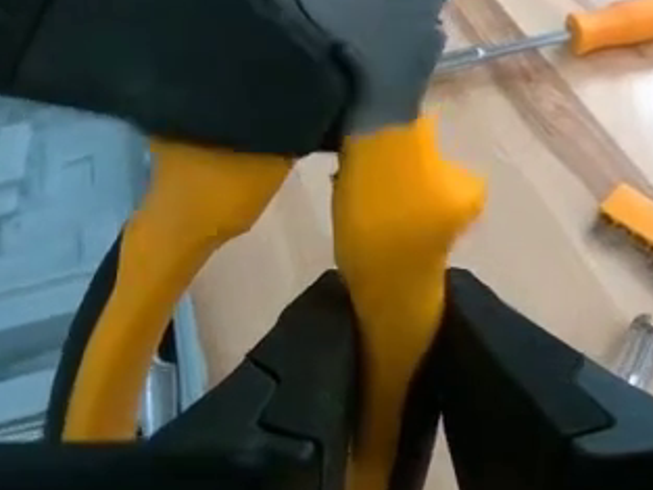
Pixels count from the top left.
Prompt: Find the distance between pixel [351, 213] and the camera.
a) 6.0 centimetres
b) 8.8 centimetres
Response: b

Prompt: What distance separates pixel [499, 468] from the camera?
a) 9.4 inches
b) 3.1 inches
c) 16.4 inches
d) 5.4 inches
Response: b

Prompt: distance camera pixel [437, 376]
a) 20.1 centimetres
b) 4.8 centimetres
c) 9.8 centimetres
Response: c

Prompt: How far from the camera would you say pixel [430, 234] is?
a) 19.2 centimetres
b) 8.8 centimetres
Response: b

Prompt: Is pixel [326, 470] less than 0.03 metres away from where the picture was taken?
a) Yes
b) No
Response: b

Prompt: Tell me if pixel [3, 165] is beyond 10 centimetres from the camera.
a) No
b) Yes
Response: b

